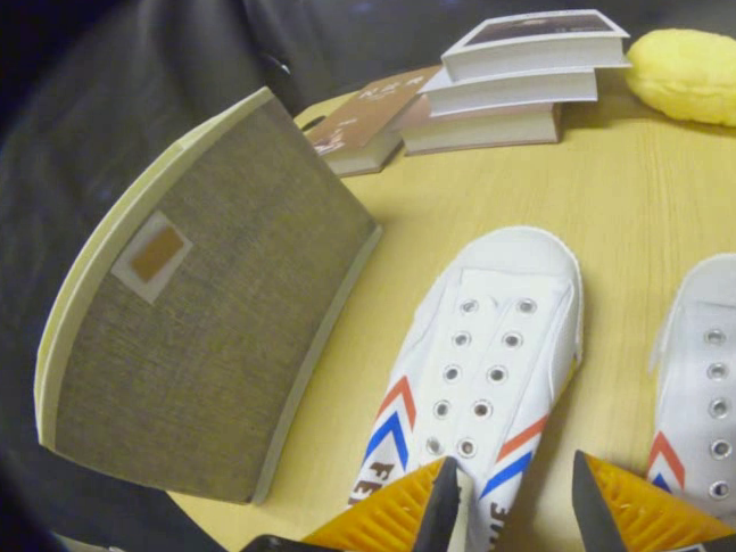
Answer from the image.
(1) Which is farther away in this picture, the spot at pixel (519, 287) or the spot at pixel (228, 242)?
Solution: spot at pixel (228, 242)
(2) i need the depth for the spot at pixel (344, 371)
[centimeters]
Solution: 26.3
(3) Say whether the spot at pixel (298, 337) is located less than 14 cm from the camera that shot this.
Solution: no
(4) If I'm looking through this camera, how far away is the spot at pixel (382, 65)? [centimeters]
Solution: 79.4
